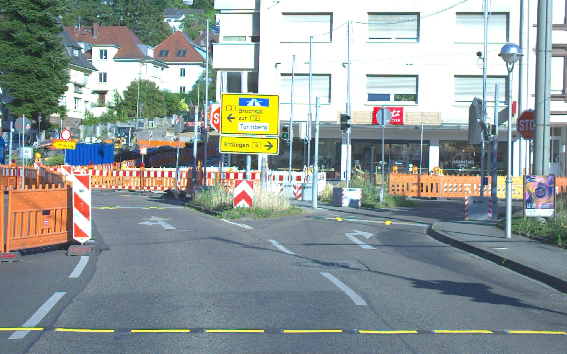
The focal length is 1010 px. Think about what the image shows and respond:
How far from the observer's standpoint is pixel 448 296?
38.1 ft

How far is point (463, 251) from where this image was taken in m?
17.9

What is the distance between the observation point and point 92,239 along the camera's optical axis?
16644 mm

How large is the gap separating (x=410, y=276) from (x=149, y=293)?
386 centimetres

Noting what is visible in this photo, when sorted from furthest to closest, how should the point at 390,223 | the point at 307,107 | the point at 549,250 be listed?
the point at 307,107, the point at 390,223, the point at 549,250

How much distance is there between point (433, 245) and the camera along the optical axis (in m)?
19.5

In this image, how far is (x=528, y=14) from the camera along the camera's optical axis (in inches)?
1867

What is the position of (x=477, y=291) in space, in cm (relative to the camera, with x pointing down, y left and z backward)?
(141, -235, -1213)

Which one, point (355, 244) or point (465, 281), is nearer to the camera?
point (465, 281)

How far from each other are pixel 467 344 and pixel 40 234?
893 centimetres

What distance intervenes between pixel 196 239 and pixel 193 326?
1048 centimetres

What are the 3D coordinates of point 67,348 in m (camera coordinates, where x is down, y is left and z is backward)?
(1.40, 1.73, -8.16)

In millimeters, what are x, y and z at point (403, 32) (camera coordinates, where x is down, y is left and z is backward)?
(-6740, -5879, -48806)

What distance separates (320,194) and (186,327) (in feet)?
91.0

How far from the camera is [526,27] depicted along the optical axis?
4745 centimetres

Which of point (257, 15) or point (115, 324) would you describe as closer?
point (115, 324)

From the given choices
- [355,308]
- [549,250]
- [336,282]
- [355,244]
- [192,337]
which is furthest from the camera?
[355,244]

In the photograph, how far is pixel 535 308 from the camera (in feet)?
35.5

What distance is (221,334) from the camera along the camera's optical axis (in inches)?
352

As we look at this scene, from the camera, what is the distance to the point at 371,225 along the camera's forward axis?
2451cm

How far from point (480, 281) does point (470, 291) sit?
4.07 feet

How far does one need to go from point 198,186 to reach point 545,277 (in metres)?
24.9

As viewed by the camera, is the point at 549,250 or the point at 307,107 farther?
the point at 307,107
